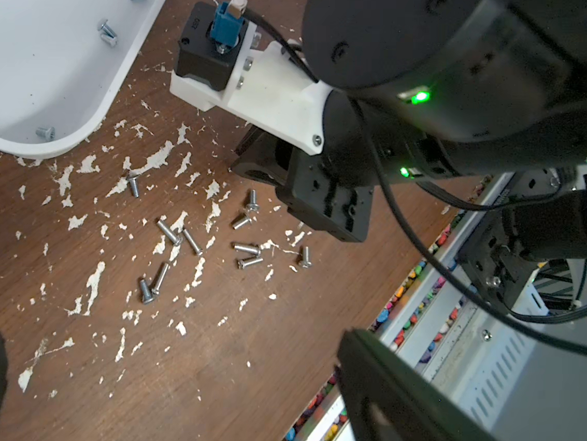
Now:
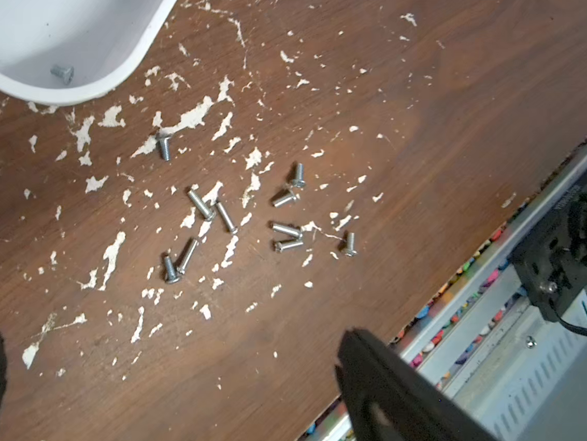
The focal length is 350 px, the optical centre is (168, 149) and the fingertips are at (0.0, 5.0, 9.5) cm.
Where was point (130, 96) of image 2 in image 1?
[103, 146]
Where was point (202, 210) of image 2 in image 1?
[171, 237]
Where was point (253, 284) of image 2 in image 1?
[222, 300]
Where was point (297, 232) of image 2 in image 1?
[256, 250]
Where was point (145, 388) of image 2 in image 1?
[130, 404]
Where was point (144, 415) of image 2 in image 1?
[132, 430]
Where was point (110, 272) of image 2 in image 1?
[93, 298]
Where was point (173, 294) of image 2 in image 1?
[150, 315]
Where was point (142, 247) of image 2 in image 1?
[120, 274]
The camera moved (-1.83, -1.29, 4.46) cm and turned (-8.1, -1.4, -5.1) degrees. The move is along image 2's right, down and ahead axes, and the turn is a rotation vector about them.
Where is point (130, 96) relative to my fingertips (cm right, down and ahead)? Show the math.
Same point in image 1: (103, 146)
Lens distortion: small, but non-square pixels can throw off triangulation
Estimated depth ≈ 22.9 cm
Right of the camera ≈ -2.5 cm
Down from the camera ≈ -3.3 cm
Offset = (right, down, depth) - fingertips = (-2.5, -3.3, 22.9) - (0.0, 5.0, 9.5) = (-2.5, -8.3, 13.4) cm
Between the fingers? no
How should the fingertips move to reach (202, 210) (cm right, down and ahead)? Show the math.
Same point in image 1: (171, 237)
Lens distortion: small
Corrected for the turn = (171, 237) rotated by (8.1, 1.4, 5.1) degrees = (174, 186)
Shift in x = 174 - 202 = -28 px
Pixels from centre = 174 - 168 = 6 px
Depth = (focal length × move right - pixels from centre × move ahead) / shift = (350 × (-1.83) - 6 × 4.46) / (-28) = (-640.5 - 26.76) / (-28) = -667.26 / (-28) = 23.8 cm
Right of the camera ≈ 2.3 cm
Down from the camera ≈ 3.8 cm
Offset = (right, down, depth) - fingertips = (2.3, 3.8, 23.8) - (0.0, 5.0, 9.5) = (2.3, -1.2, 14.3) cm
Between the fingers? no
